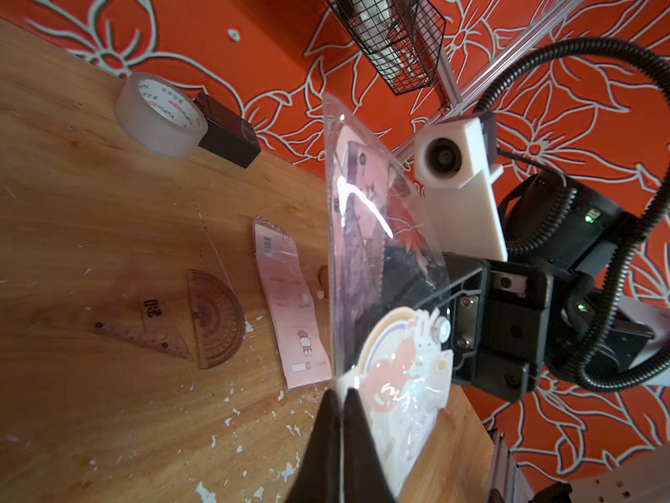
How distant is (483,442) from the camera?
597 mm

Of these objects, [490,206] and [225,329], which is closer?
[490,206]

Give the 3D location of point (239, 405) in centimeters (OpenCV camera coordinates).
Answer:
(-8.8, 13.2, 26.4)

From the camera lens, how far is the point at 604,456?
589mm

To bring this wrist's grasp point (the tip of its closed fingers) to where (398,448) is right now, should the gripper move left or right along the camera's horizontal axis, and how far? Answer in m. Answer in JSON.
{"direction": "right", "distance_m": 0.025}

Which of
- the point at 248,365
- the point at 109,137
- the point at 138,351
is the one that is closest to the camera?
the point at 138,351

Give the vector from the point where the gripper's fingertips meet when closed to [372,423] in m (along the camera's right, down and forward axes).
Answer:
(0.013, 0.012, 0.010)

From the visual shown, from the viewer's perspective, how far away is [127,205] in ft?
0.96

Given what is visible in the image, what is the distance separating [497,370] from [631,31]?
918 millimetres

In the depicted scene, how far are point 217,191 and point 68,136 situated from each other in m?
0.16

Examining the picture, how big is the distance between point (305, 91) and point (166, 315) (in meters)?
0.50

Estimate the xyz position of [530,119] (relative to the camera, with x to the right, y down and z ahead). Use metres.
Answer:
(0.517, -0.329, 0.728)

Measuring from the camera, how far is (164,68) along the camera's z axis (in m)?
0.43

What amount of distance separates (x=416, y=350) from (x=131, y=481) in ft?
0.66

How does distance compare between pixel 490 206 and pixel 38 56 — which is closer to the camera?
pixel 490 206

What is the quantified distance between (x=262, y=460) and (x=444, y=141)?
279 mm

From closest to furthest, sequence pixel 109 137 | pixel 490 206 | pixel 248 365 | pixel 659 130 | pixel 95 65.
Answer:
pixel 490 206 → pixel 248 365 → pixel 109 137 → pixel 95 65 → pixel 659 130

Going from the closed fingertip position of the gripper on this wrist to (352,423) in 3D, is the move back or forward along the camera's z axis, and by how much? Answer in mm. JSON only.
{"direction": "back", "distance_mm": 19}

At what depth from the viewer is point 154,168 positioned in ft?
1.14

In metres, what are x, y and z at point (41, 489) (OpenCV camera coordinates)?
(-0.160, 0.121, 0.160)

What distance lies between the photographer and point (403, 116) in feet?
2.60

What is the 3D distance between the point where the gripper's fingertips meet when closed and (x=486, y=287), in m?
0.12

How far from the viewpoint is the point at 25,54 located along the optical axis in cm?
30.2

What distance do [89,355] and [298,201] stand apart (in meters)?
0.44

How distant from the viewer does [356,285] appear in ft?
0.33

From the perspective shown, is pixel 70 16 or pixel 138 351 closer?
pixel 138 351

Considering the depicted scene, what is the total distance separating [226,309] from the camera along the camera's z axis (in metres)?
0.31
